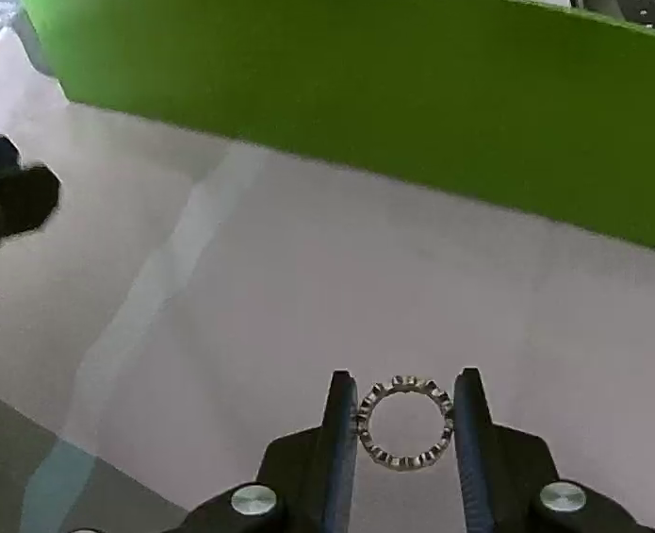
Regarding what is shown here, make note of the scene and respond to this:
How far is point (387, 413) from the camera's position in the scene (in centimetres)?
13.6

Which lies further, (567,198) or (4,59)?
(4,59)

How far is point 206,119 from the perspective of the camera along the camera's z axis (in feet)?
0.660

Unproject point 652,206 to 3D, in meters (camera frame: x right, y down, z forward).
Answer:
(0.090, -0.017, 0.144)

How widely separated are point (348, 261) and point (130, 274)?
2.72 inches

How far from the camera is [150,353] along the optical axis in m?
0.160

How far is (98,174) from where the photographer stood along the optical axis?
8.04 inches

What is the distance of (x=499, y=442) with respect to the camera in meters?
0.093

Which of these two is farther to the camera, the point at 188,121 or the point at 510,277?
the point at 188,121

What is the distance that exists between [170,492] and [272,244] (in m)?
0.079

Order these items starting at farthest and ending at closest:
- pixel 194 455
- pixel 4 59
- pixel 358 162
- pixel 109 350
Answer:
1. pixel 4 59
2. pixel 358 162
3. pixel 109 350
4. pixel 194 455

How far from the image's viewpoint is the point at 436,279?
16.2 cm

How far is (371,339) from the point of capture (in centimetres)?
15.5

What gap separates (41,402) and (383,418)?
100 mm

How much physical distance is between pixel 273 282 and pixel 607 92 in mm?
104

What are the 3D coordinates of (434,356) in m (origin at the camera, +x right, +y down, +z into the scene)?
(0.028, 0.024, 0.149)

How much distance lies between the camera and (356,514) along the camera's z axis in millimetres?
128

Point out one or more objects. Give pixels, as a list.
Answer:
- silver beaded bracelet (405, 424)
